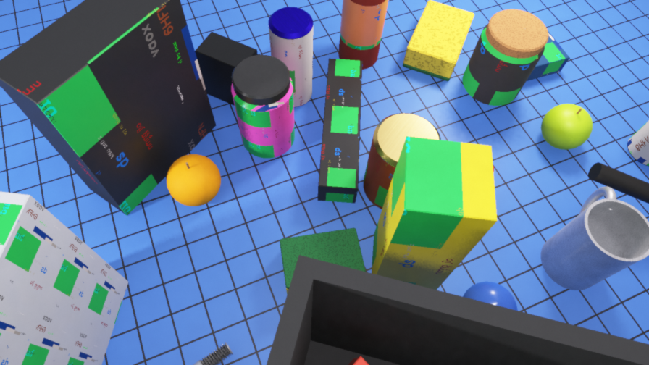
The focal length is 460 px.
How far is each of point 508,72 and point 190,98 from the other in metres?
0.400

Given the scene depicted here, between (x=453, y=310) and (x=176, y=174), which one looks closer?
(x=453, y=310)

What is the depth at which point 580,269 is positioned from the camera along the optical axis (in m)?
0.488

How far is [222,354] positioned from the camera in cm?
46.6

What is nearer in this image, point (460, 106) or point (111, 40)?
point (111, 40)

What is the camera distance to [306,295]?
296 mm

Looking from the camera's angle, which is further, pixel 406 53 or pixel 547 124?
pixel 406 53

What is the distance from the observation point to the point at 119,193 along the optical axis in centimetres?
52.2

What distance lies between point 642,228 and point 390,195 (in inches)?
10.53

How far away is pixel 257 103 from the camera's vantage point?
50.4 cm

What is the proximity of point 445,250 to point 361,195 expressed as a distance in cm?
19.4

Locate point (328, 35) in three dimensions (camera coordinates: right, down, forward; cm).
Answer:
(0.6, -22.9, 71.6)

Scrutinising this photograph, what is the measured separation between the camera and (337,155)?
0.563 meters

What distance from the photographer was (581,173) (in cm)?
60.9

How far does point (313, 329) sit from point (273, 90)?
25.3 centimetres

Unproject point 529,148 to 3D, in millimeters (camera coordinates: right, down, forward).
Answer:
(279, -47, 626)

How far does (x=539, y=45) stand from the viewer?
1.867ft
